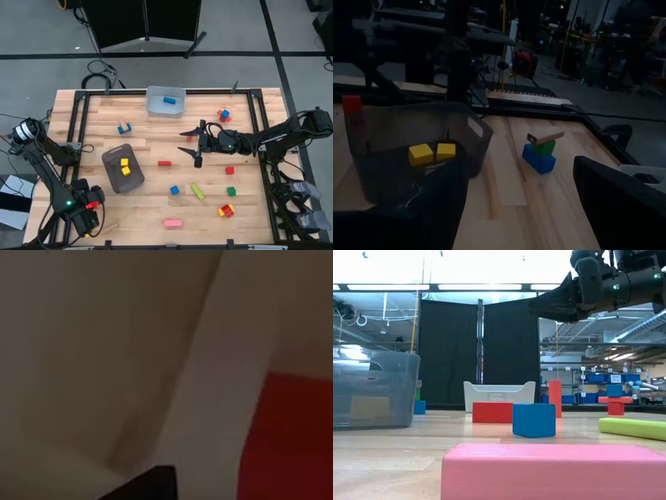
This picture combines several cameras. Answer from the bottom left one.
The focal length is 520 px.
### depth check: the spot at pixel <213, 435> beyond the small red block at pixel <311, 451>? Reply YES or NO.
YES.

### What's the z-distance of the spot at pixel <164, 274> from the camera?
The distance from the camera to the spot at pixel <164, 274> is 16.3 centimetres.

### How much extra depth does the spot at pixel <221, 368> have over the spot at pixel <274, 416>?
Subtracting the depth of the spot at pixel <274, 416> from that of the spot at pixel <221, 368> gives 3.6 centimetres.

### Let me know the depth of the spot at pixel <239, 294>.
From the look of it, the spot at pixel <239, 294> is 15.8 centimetres from the camera.

